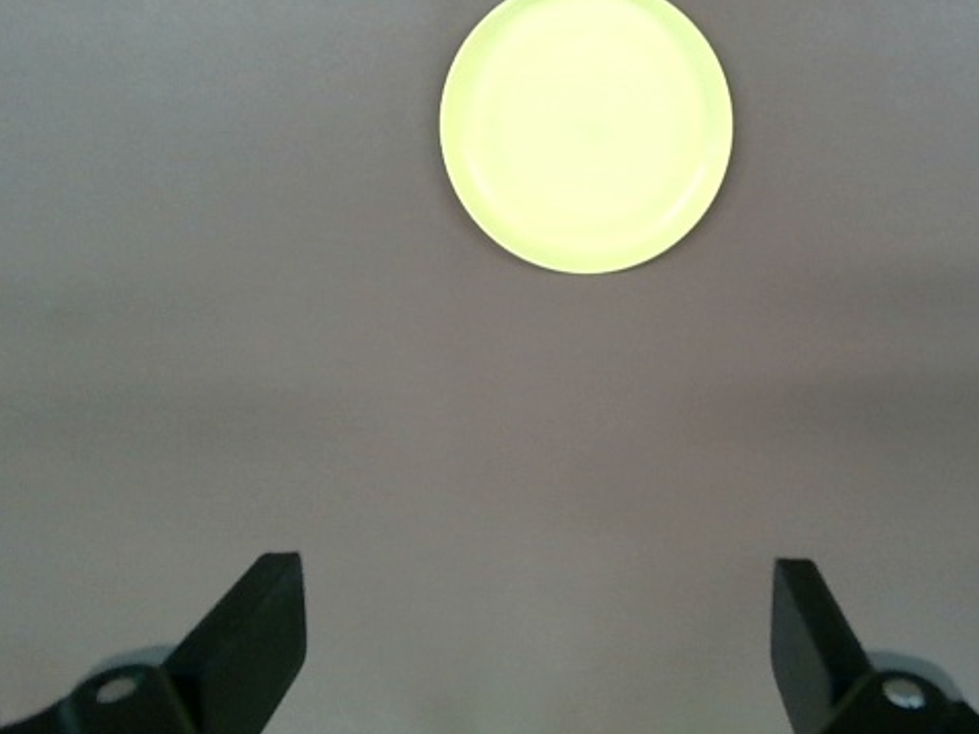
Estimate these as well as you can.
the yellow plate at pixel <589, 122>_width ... 0.188 m
